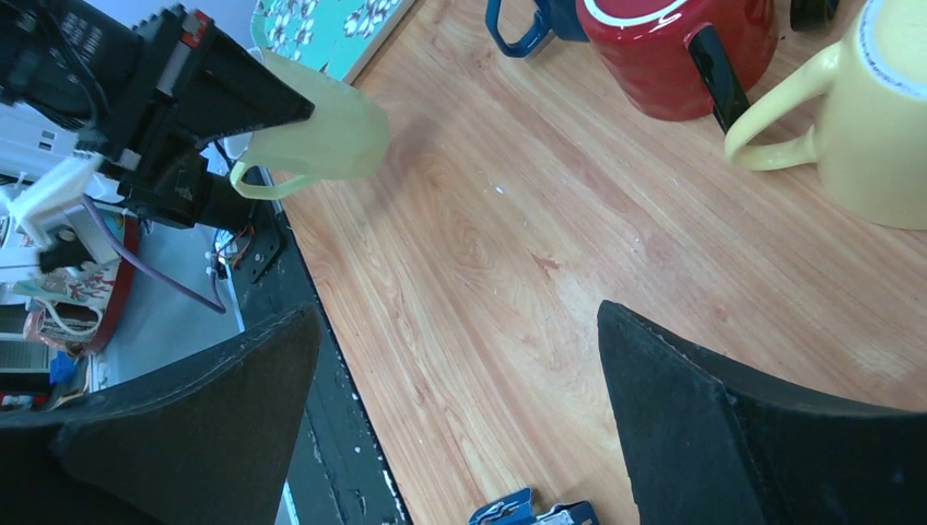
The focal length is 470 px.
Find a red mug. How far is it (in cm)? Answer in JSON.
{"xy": [687, 49], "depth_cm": 22.2}
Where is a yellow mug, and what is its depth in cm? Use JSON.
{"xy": [864, 141], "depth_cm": 16.7}
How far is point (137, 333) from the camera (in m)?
0.751
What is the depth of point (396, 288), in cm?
41.0
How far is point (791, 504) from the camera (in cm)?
6.4
